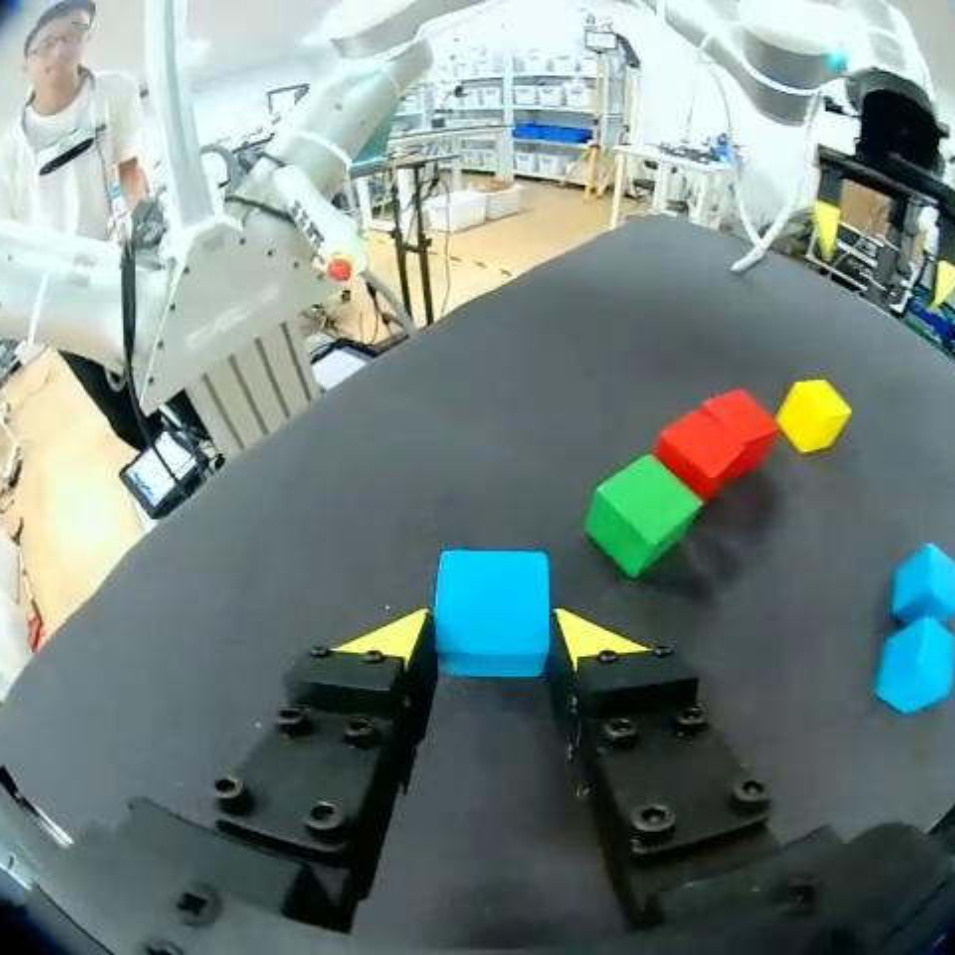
### To slide the green cube seen at [641, 512] away from the yellow cube seen at [814, 416], which way do I push it, left or right, from the camera's view?
[1] right
[2] left
2

### Scanning the photo from the right edge inward, does the green cube seen at [641, 512] show up later than the yellow cube seen at [814, 416]?
[1] yes
[2] no
1

### Assuming identical actual sizes, which would cover fewer pixels: the yellow cube seen at [814, 416] or the small matte blue cube seen at [490, 591]?
[1] the small matte blue cube
[2] the yellow cube
2

### Measuring distance in pixels from the image's bottom edge, which of the yellow cube seen at [814, 416] or the small matte blue cube seen at [490, 591] is farther?
[1] the yellow cube
[2] the small matte blue cube
1

